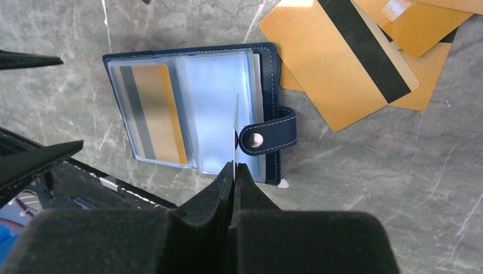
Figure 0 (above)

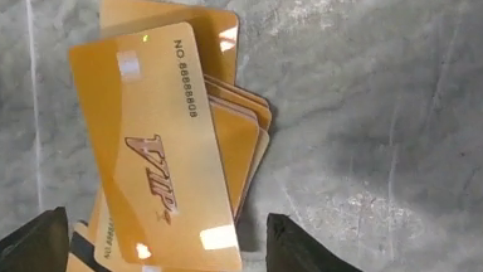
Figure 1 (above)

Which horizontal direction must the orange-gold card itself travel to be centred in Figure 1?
Right

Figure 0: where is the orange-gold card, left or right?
Right

